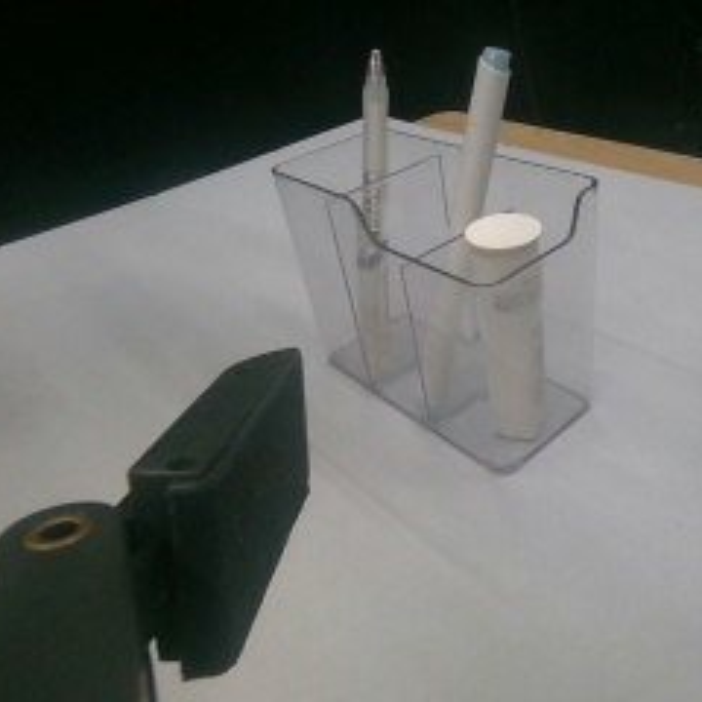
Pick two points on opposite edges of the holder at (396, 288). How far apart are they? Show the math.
Physical size ≈ 12.3 cm
Edges: (428, 429), (436, 143)
Size in the image = √((436 - 428)² + (429 - 143)²) = 286 px
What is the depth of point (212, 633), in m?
0.070
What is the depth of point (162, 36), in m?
0.825
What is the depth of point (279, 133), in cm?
100.1
